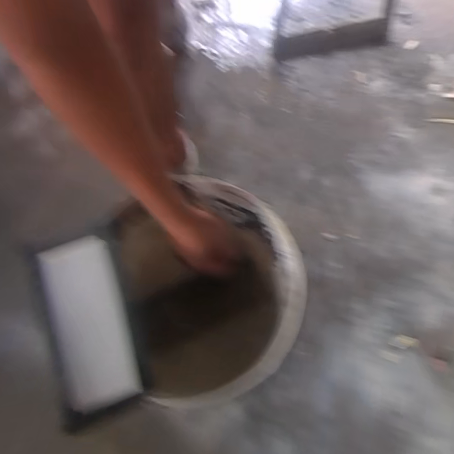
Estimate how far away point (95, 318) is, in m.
0.429
